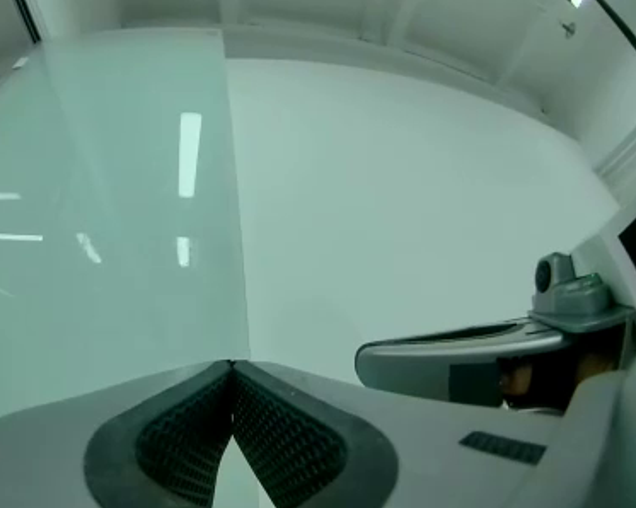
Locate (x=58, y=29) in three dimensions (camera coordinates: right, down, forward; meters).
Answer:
(-1.036, -1.024, 0.499)

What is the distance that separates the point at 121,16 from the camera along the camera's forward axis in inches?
43.09

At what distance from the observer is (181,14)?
1.43 m

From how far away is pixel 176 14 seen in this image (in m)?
1.41

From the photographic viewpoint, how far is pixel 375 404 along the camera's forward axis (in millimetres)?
79

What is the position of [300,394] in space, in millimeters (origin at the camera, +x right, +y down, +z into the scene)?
(-4, 47, 83)

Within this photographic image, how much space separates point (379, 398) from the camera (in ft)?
0.27

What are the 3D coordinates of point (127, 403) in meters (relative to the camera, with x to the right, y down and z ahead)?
(-0.055, 0.049, 0.058)

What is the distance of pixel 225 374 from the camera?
95 millimetres

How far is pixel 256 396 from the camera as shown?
0.09 metres

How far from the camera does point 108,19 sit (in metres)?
0.91

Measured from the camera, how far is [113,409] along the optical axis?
0.175ft
